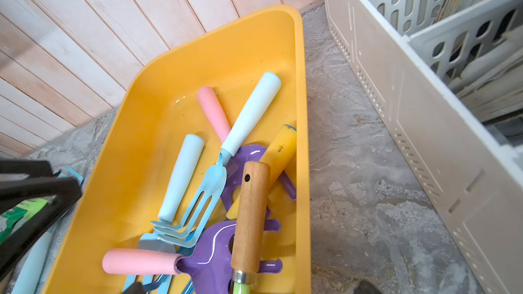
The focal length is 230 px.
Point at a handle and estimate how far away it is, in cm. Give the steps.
Location: (193, 143)
Edge pixels: (164, 220), (196, 136)
Size in pixels = √((196 - 164)² + (220 - 136)²) = 90 px
Real size ≈ 10.2 cm
Depth = focal length · real size / size in pixels = 230 · 10.2 / 90 = 26.1 cm
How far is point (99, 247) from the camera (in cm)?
25.7
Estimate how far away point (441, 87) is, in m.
0.117
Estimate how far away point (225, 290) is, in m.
0.182
